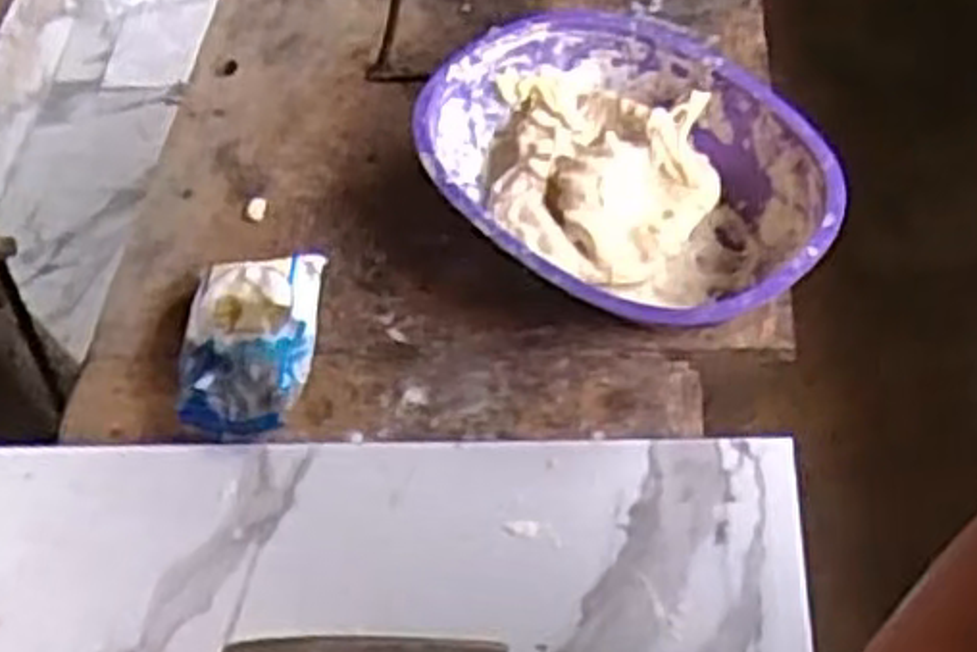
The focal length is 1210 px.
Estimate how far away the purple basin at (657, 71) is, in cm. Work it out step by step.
Opposite edges: (461, 49), (800, 281)
Physical span ≈ 28.9 cm
Apparent span = √((800 − 461)² + (281 − 49)²) = 411 px
Depth = focal length × physical span / apparent span = 1210 × 28.9 / 411 = 85.1 cm
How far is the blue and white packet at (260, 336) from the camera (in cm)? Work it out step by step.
Opposite edges: (252, 260), (251, 439)
Physical span ≈ 11.7 cm
Apparent span = √((252 − 251)² + (439 − 260)²) = 179 px
Depth = focal length × physical span / apparent span = 1210 × 11.7 / 179 = 79.1 cm
